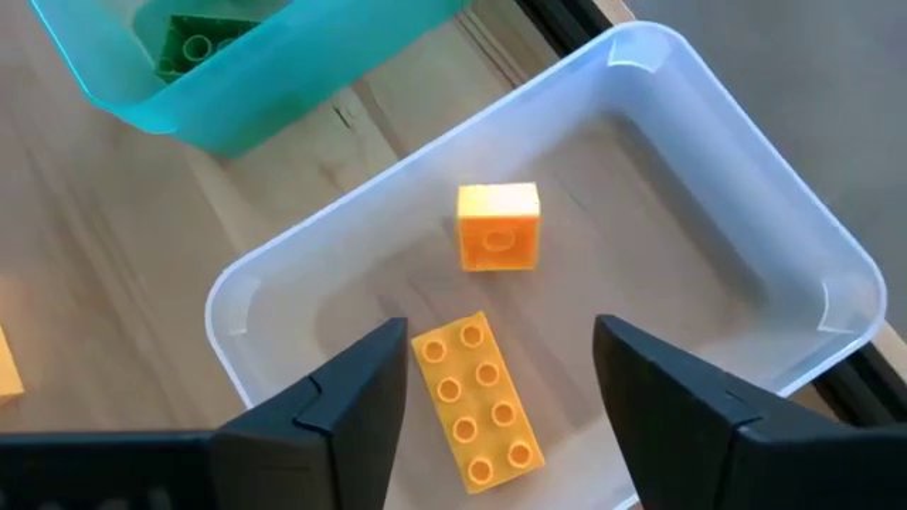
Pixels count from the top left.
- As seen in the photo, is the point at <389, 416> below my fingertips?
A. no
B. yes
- B
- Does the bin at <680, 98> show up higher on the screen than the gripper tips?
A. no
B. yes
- B
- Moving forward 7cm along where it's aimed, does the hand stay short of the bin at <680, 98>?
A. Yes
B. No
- A
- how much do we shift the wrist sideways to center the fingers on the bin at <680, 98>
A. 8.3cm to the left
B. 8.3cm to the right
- B
